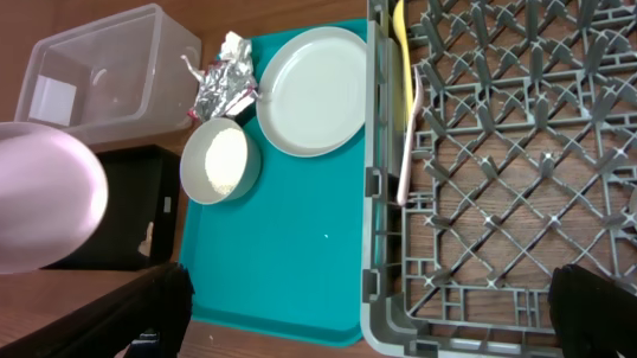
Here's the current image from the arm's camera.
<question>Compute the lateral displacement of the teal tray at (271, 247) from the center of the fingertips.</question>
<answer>That's 132 mm to the left.</answer>
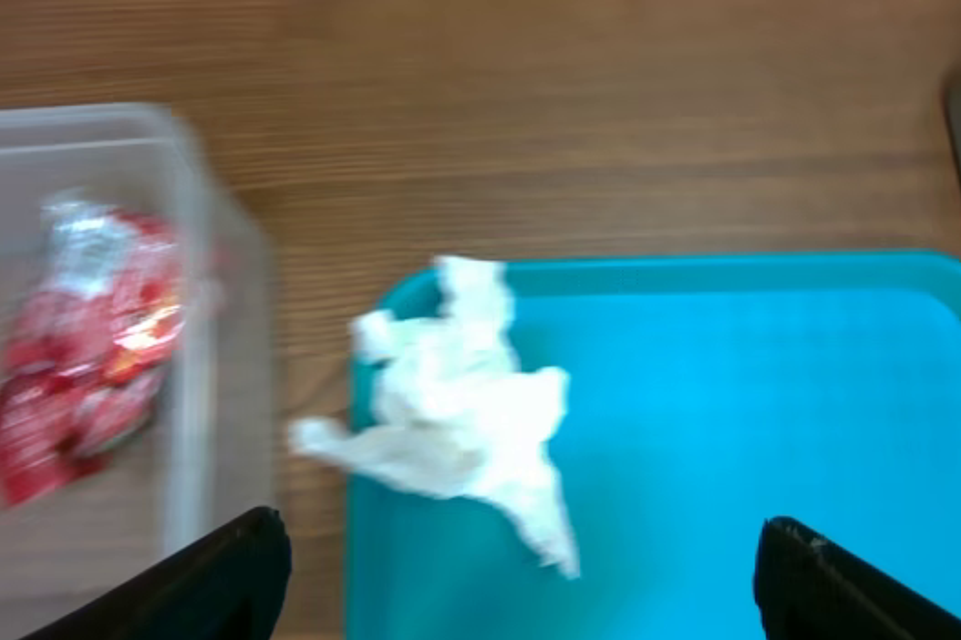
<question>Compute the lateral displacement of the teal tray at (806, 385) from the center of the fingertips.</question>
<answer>That's 133 mm to the right.</answer>
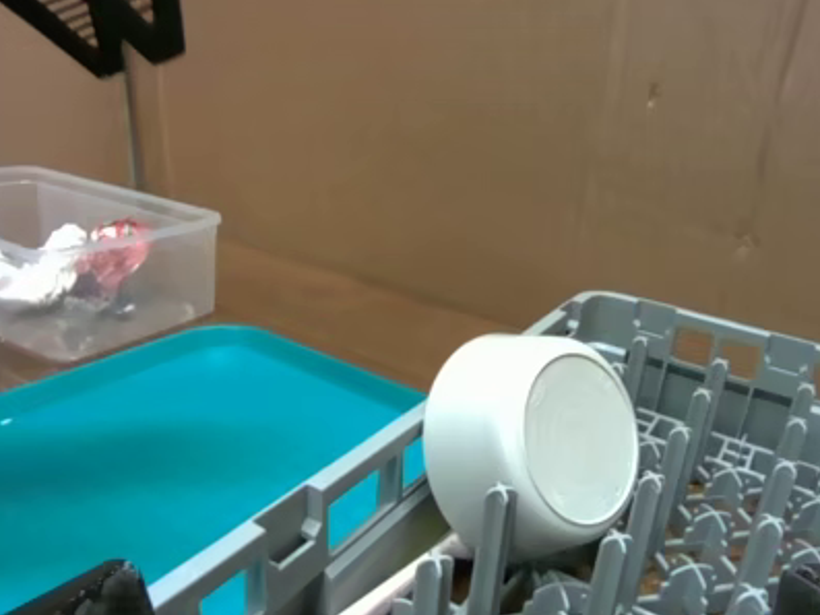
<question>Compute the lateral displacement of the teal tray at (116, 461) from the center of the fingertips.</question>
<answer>That's 222 mm to the left.</answer>
